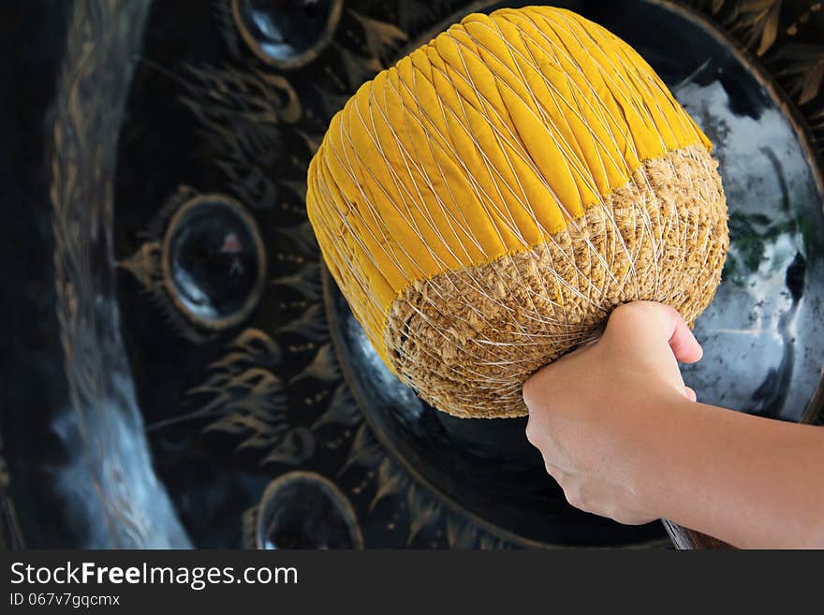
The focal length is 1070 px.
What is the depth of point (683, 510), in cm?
44.5
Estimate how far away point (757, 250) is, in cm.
70.9
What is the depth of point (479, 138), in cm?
49.4
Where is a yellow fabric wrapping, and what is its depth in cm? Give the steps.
Pixel: (480, 150)
Endpoints: (317, 237), (643, 63)
Span in the image = sqrt((643 - 317)^2 + (237 - 63)^2) = 370 px
Actual span: about 17.5 cm
Distance = focal length * actual span / span in the image = 1070 * 17.5 / 370 = 50.6 cm
